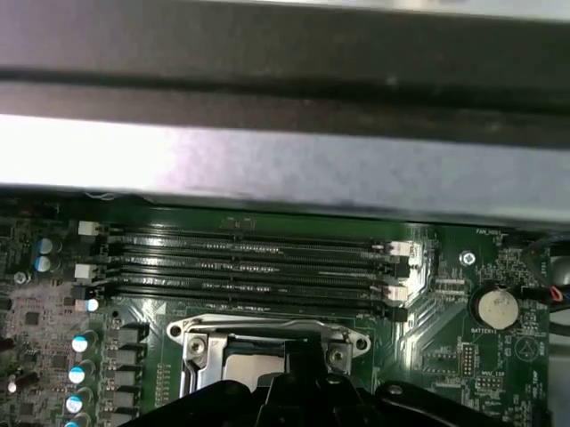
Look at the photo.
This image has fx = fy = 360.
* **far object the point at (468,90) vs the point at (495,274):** the point at (495,274)
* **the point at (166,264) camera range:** 17.9 cm
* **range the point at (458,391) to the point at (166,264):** 16.1 cm
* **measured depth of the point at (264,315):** 17.7 cm
